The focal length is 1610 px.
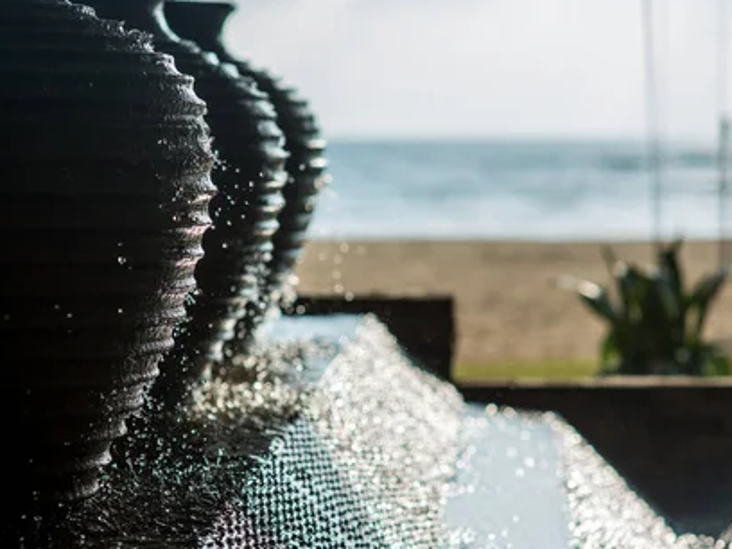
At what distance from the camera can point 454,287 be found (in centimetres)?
1621

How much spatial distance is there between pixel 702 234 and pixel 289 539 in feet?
87.2

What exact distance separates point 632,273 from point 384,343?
85.5 inches

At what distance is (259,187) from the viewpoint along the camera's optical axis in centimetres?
302

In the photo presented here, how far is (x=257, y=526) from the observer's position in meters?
2.21

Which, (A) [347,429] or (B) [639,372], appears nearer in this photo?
(A) [347,429]

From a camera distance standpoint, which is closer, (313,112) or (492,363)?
(313,112)

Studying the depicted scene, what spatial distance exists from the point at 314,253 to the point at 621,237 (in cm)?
1217

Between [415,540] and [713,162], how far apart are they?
4823cm

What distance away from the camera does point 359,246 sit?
21.7 meters

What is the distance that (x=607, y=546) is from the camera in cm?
288

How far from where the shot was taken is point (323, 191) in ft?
12.6

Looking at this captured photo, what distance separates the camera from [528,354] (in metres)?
10.7

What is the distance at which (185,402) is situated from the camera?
2904 millimetres

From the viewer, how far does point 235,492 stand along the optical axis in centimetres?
230

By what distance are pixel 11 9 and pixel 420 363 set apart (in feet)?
9.04

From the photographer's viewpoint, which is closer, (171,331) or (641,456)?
(171,331)

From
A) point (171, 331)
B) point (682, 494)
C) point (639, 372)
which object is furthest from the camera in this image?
point (639, 372)

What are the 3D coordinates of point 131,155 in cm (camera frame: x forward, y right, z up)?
(206, -30, 15)

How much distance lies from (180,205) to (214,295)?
0.80 meters

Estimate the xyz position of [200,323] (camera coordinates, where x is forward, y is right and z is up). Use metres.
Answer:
(2.90, -0.30, -0.09)

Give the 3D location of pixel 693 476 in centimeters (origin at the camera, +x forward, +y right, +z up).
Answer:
(432, 89, -55)

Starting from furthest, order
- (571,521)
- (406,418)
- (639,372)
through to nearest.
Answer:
(639,372)
(406,418)
(571,521)
